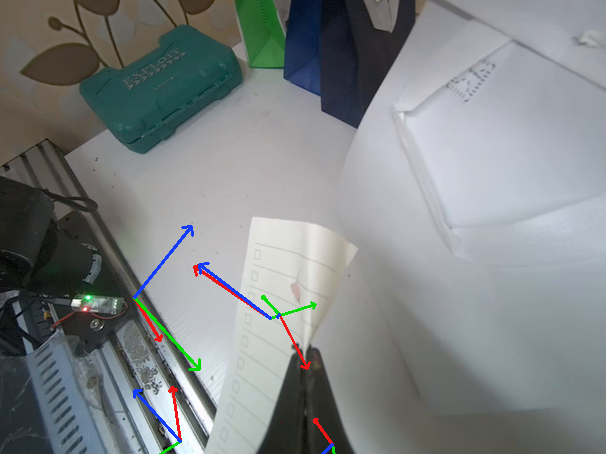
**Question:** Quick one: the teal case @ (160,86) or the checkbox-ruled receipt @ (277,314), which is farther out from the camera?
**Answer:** the teal case

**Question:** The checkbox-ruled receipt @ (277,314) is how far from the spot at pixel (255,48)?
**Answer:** 521 millimetres

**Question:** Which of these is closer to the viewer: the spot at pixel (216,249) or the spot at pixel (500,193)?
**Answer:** the spot at pixel (500,193)

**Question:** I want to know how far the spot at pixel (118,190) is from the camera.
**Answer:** 405 millimetres

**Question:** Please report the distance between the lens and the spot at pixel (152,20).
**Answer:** 488 millimetres

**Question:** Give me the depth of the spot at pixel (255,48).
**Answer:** 485 millimetres

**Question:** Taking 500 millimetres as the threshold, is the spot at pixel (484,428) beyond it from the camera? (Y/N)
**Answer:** N

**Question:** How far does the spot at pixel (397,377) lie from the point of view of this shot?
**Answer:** 252 millimetres

